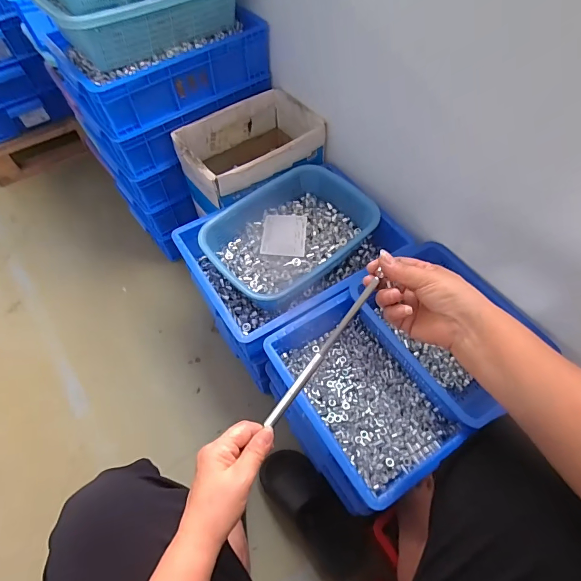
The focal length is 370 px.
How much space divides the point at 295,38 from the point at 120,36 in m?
0.353

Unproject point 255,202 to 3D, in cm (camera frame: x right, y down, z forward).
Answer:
(-8.0, -19.8, 83.8)

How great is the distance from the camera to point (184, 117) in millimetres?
838

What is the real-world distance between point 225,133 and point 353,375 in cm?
64.6

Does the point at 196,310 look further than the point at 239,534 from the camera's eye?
Yes

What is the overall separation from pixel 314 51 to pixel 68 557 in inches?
35.84

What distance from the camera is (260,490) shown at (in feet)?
2.532

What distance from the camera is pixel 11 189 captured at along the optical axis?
1.291 metres

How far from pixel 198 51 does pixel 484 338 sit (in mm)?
790

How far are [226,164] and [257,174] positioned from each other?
24.1 centimetres

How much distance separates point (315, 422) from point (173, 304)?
2.068 ft

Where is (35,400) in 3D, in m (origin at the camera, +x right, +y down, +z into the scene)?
(-0.610, 0.262, 0.892)

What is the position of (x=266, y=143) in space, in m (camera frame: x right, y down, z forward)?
(-0.065, -0.407, 1.035)

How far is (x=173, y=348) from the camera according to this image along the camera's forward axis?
98.4 cm

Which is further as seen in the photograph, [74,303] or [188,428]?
[74,303]

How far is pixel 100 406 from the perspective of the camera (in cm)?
90.0

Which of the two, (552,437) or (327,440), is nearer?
(552,437)

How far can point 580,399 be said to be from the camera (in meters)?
0.298

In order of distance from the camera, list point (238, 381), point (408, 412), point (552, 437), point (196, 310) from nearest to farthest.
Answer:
point (552, 437)
point (408, 412)
point (238, 381)
point (196, 310)

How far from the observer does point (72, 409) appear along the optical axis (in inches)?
35.01

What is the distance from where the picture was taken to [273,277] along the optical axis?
0.743 m

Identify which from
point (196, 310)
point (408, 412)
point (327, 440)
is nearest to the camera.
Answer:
point (327, 440)

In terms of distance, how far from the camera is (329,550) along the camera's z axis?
693mm
